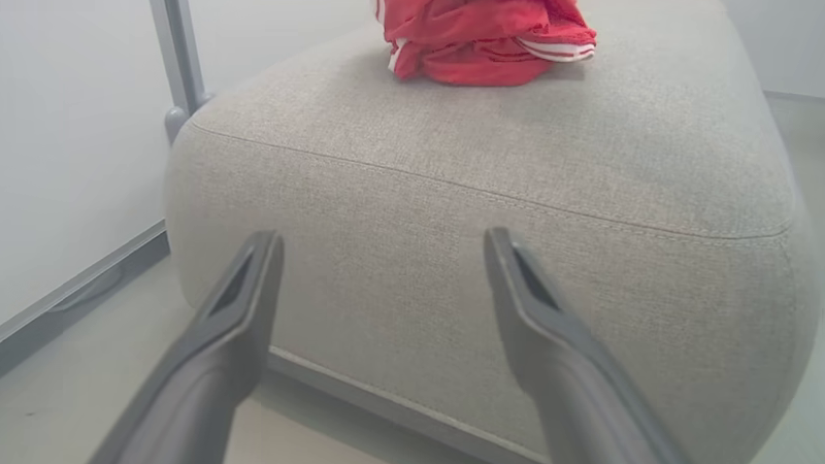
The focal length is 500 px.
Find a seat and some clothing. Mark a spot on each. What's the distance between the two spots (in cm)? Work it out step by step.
Seat: at (505, 154), depth ≈ 34.2 cm
Clothing: at (475, 10), depth ≈ 40.3 cm
Offset in the image plane ≈ 11.8 cm
Depth offset = 40.3 - 34.2 = 6.1 cm
Distance = √(offset in the image plane² + depth offset²) = √(11.8² + 6.1²) = 13.3 cm
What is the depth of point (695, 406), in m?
0.297
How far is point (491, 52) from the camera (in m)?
0.417
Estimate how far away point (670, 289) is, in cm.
28.4
